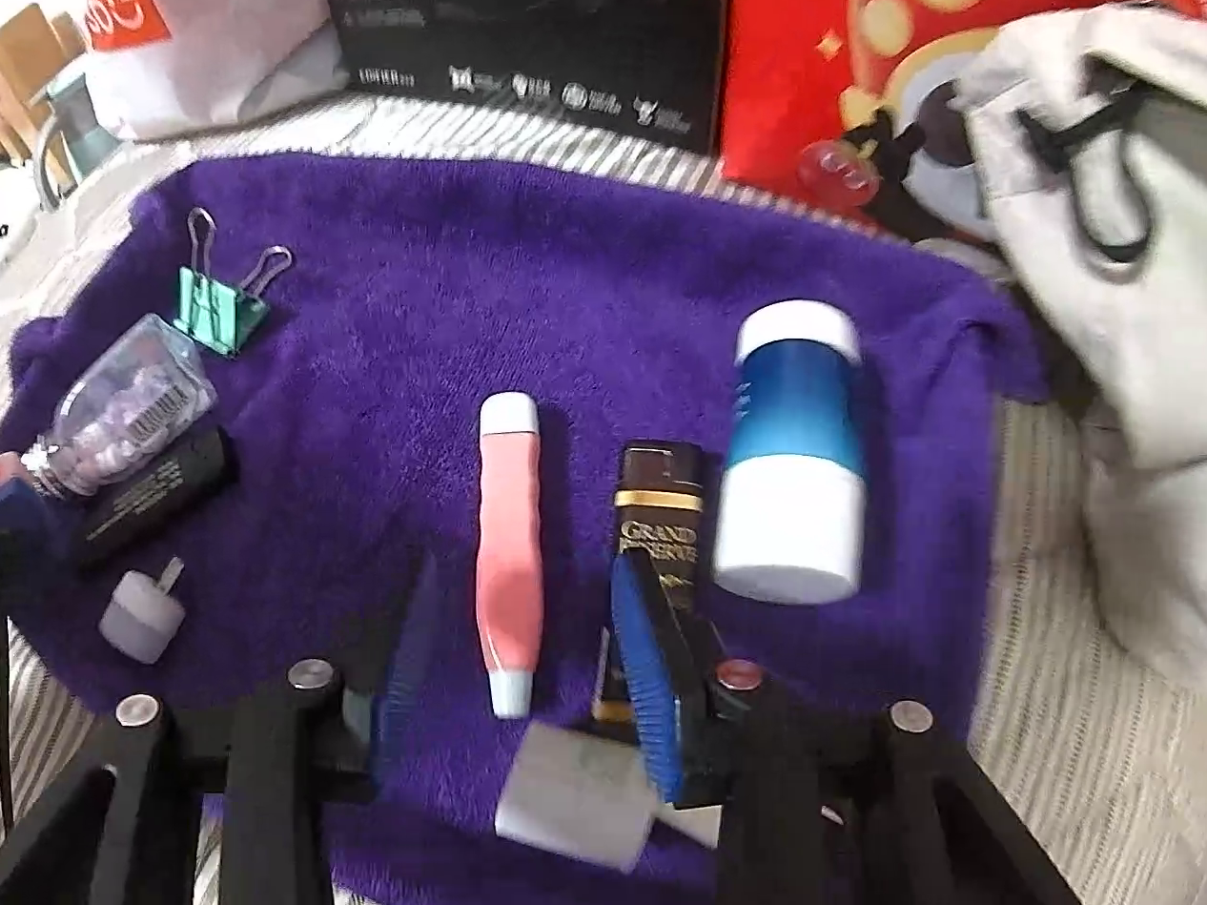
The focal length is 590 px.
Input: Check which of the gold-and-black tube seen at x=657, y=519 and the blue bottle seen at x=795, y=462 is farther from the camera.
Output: The gold-and-black tube
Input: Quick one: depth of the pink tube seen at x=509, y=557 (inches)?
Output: Approximately 5.7 inches
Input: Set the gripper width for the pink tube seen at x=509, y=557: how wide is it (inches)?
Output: Approximately 0.7 inches
